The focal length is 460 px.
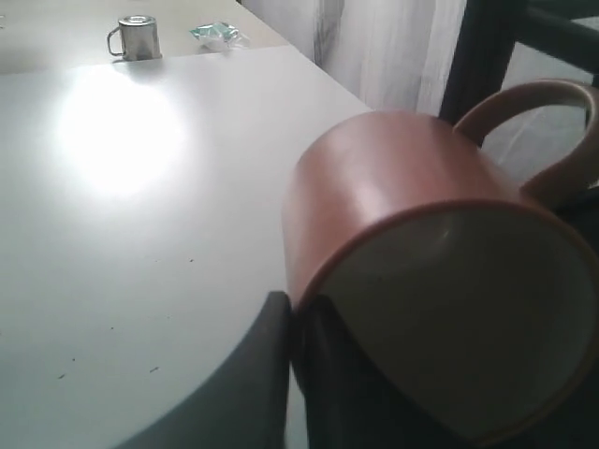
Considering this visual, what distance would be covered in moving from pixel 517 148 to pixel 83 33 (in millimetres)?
945

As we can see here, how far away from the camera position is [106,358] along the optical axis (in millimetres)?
413

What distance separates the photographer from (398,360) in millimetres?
156

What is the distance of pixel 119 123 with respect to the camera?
74.5 cm

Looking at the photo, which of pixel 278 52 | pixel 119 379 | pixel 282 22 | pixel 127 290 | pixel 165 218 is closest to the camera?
pixel 119 379

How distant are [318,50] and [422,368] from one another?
1101mm

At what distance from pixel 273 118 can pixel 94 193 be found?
0.311 meters

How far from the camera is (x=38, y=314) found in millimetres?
447

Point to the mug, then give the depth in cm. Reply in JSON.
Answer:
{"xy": [393, 196], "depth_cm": 10.5}

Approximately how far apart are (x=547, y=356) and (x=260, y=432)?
0.108 m

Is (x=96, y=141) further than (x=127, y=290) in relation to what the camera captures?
Yes

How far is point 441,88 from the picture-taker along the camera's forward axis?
78.3cm

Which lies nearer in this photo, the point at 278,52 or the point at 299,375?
the point at 299,375

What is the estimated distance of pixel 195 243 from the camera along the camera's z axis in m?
0.531

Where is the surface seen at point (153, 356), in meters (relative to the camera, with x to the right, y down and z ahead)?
(-0.130, 0.136, 0.417)

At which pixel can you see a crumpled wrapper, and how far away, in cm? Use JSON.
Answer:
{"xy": [217, 35], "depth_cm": 99.7}

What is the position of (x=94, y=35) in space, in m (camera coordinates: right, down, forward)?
(-0.462, -0.387, 1.058)

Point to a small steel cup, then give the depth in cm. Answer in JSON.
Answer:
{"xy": [136, 38], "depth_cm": 91.9}

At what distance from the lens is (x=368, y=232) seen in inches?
3.99

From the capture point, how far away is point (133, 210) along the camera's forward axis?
1.882 ft
